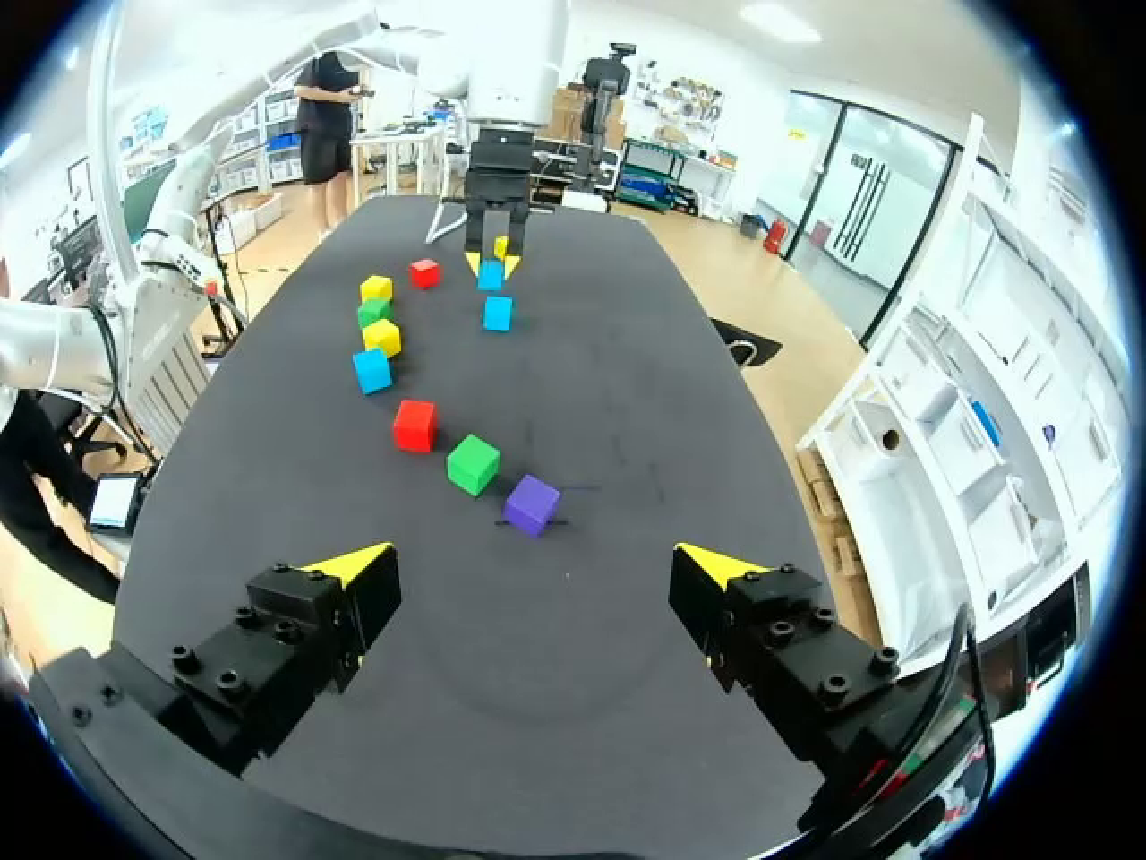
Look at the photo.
From where this photo was taken, how far away is the green cube at pixel (471, 464)? Round it. Answer: About 28 cm
How distant is the yellow cube at pixel (380, 335) from the green cube at pixel (471, 464)? Round it. Answer: About 19 cm
What's the depth of the red cube at pixel (416, 421) in this frame? Round it. Answer: About 30 cm
What's the purple cube at pixel (530, 506)'s width? Round it. Answer: About 3 cm
Could you estimate how far the purple cube at pixel (530, 506) is from the camera? Round it. Answer: About 26 cm
